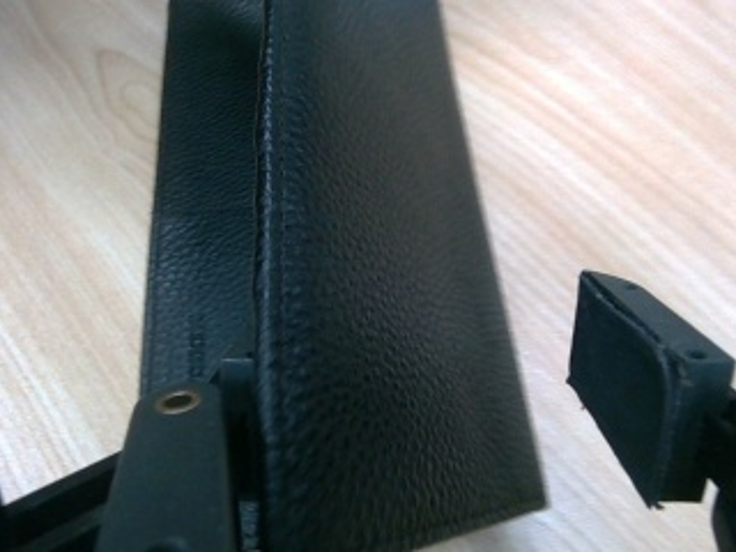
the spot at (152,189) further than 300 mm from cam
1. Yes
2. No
2
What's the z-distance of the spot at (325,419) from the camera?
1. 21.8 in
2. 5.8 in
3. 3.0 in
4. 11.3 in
3
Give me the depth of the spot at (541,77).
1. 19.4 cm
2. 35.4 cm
1
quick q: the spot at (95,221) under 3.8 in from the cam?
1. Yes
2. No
2
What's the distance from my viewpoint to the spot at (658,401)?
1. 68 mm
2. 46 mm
1
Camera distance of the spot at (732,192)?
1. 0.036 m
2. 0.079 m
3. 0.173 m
3
